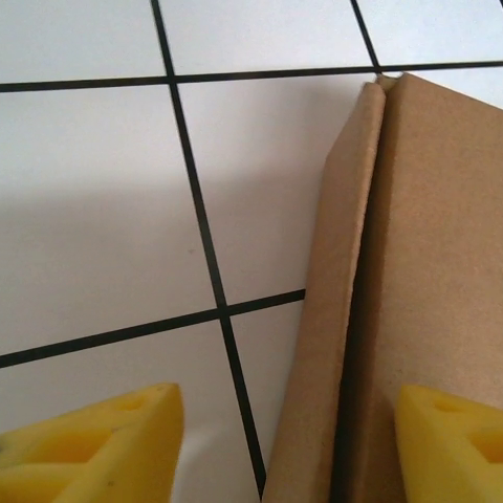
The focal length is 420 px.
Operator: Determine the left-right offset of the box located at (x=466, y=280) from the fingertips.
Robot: Just about 4.9 centimetres right.
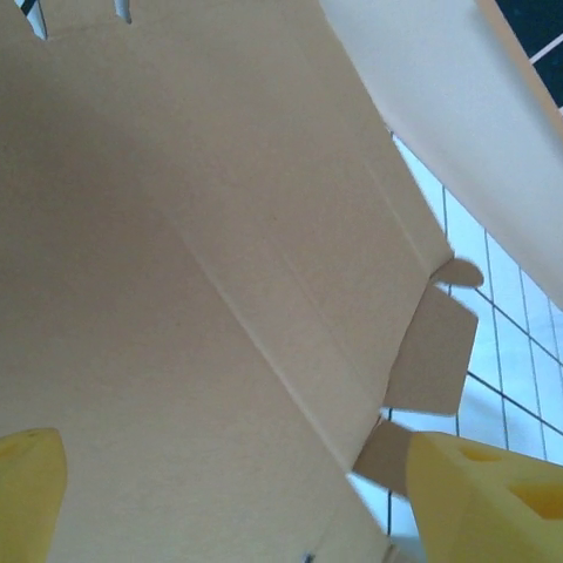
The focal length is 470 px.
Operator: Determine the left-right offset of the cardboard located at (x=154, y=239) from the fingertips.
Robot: Just about 3.8 centimetres left.
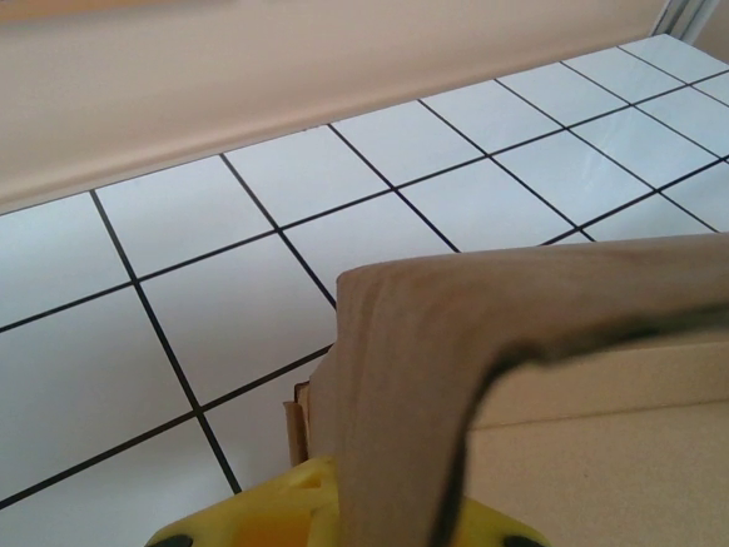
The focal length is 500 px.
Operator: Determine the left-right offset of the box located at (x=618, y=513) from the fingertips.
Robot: Just about 12.2 centimetres right.
